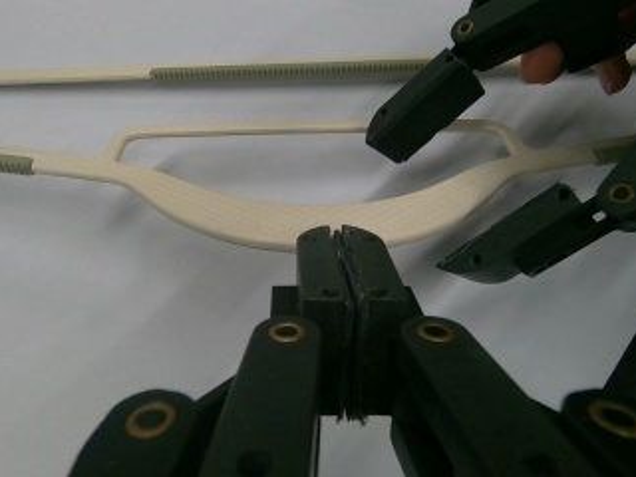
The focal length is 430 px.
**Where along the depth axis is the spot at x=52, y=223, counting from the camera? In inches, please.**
About 6.6 in

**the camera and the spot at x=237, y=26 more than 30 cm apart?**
No

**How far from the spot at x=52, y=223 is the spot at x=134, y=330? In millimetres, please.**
About 60 mm

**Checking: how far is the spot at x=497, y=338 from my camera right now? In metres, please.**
About 0.153 m

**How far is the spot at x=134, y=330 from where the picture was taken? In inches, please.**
About 5.8 in

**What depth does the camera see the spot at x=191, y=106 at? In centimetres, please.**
About 20.0 cm

